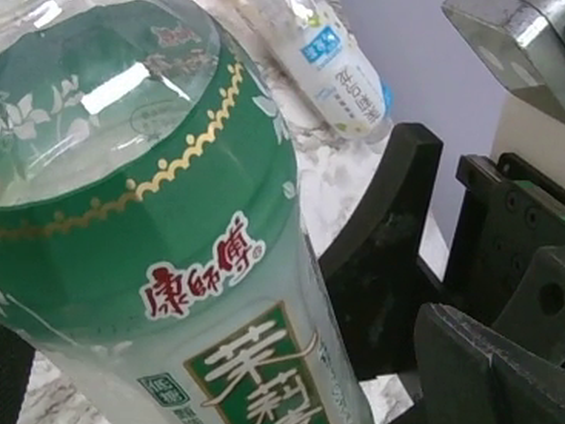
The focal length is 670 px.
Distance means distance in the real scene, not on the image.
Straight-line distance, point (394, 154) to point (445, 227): 46.9 centimetres.
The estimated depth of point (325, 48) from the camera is 57.0 centimetres.
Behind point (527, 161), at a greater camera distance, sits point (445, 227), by 47.7 centimetres.
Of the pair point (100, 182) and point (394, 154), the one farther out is point (394, 154).
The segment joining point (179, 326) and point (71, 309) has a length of 1.8 centimetres.
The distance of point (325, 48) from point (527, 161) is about 38.3 centimetres.
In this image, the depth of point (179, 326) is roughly 11.1 centimetres.
